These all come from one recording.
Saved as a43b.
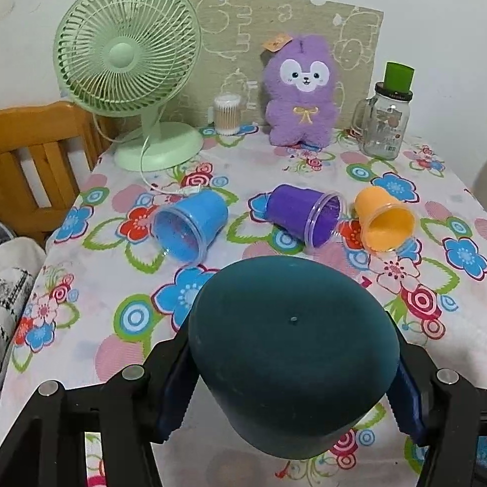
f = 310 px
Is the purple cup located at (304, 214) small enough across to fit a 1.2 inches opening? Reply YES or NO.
NO
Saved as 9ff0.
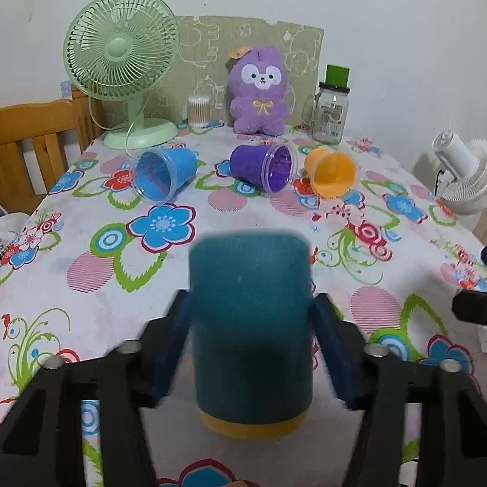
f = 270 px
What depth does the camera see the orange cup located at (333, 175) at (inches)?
Approx. 15.9 inches
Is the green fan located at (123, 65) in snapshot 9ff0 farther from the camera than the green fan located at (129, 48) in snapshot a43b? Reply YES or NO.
YES
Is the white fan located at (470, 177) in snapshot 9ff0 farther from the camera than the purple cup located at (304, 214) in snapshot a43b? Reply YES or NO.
YES
